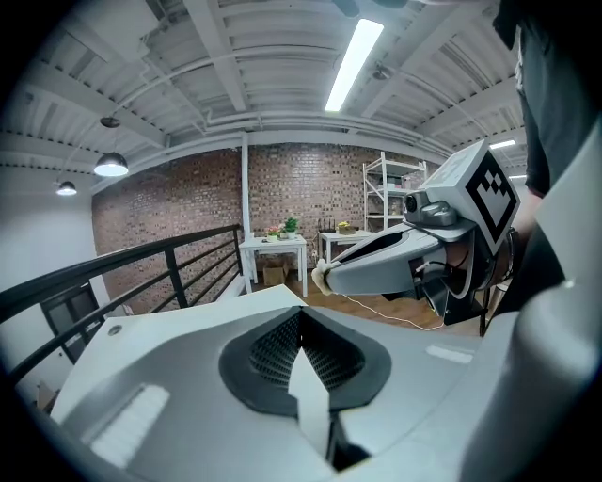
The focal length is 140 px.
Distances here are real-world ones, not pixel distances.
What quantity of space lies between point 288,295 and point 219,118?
255.0 centimetres

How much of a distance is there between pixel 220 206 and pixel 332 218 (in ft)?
6.621

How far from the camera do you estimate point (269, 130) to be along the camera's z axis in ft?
7.008

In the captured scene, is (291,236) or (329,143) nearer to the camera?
(291,236)

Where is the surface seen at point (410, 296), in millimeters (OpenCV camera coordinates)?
(129, 67, 141)

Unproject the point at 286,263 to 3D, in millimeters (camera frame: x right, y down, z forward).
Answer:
(-289, 399, 2460)

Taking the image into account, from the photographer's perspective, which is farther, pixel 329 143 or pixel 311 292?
pixel 329 143

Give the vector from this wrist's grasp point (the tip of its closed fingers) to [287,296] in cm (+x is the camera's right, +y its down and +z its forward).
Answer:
(-7.1, 17.4, 44.6)

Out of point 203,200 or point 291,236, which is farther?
point 203,200

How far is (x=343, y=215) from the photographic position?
2.556 m

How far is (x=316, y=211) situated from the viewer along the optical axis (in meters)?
2.490

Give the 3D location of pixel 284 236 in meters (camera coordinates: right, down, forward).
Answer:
(-0.246, -0.048, 1.890)

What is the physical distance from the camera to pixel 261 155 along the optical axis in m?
2.215

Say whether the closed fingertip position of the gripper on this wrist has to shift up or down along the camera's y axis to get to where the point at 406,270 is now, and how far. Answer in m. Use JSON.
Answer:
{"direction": "up", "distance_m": 0.031}

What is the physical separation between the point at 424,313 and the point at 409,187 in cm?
205.0

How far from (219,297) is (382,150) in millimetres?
3845

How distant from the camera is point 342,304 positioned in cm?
167.0

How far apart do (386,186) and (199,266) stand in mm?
3530

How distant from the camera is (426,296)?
118mm

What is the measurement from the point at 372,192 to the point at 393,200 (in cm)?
66.0

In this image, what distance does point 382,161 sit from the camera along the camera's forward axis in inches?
72.84

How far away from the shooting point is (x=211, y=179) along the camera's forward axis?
2.174 meters

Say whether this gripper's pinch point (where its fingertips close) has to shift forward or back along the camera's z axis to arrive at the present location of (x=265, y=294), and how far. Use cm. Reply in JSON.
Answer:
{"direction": "forward", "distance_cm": 46.1}

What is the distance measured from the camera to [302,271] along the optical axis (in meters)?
1.839

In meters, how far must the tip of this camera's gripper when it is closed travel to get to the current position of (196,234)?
1.436
